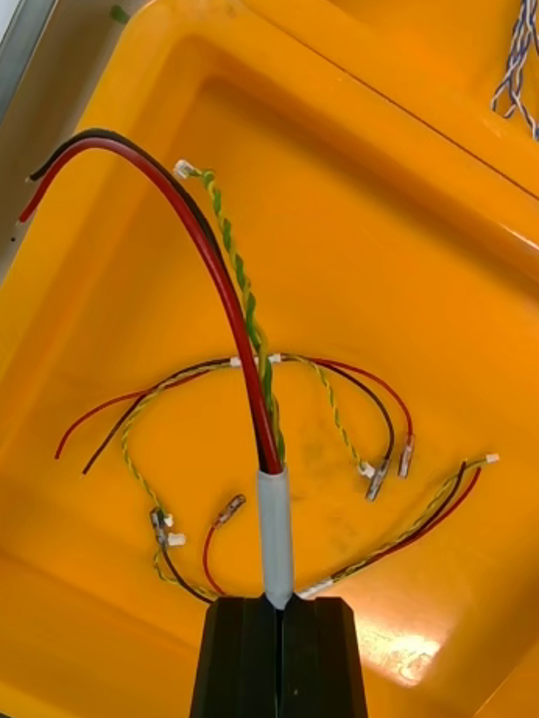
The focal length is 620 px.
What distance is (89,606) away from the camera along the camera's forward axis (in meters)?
0.34

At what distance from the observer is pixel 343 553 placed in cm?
32.9

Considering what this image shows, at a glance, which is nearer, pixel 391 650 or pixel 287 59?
pixel 287 59

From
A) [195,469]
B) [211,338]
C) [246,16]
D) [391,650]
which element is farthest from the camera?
[391,650]

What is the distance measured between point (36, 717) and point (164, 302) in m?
0.19

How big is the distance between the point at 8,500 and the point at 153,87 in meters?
0.23

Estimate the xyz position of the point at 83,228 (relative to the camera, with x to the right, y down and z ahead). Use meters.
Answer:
(-0.067, -0.047, 0.220)

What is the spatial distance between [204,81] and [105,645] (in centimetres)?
28.0

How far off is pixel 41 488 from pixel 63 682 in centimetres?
9.1

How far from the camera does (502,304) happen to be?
0.28m

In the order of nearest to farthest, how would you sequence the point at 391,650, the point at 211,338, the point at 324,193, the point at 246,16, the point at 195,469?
the point at 246,16, the point at 324,193, the point at 211,338, the point at 195,469, the point at 391,650

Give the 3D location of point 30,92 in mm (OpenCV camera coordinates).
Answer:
(-105, -117, 262)

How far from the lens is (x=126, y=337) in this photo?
295 mm

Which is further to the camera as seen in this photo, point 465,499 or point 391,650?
point 391,650

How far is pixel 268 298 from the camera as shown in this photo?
0.29 metres

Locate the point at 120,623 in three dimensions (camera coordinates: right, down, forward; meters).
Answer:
(-0.080, 0.142, 0.341)

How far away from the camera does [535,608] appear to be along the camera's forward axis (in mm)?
339

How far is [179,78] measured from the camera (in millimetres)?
230

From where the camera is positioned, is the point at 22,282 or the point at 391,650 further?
the point at 391,650

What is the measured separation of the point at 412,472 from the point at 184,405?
0.12m

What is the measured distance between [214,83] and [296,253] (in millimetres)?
82

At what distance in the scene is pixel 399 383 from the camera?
29.8 centimetres

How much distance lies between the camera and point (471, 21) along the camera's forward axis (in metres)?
0.25
